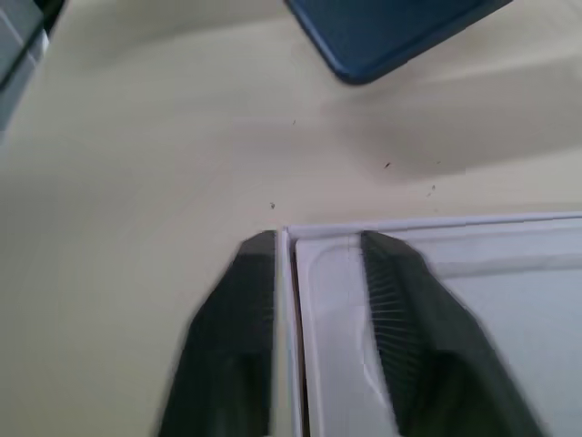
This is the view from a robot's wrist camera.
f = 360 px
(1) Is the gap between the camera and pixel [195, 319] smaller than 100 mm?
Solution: Yes
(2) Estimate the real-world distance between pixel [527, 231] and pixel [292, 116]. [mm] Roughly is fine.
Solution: 118 mm
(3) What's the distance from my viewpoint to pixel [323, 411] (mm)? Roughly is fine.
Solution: 95 mm
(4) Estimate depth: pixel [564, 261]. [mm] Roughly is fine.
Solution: 127 mm
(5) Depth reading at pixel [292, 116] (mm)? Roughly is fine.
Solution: 188 mm
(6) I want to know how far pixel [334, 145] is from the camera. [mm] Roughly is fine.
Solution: 178 mm
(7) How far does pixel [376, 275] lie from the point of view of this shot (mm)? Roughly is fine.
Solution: 81 mm
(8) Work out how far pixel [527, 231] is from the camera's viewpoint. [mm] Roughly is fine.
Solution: 133 mm
